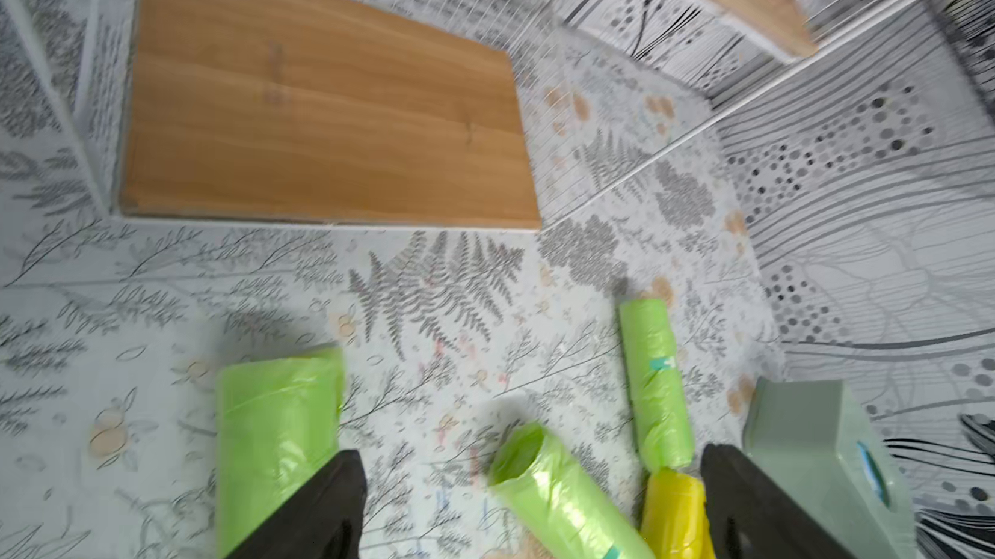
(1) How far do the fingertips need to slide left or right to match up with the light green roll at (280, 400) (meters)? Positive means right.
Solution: -0.124
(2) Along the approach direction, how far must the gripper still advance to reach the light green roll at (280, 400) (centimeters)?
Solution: 8.3
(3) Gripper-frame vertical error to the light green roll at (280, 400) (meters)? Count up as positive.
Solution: -0.072
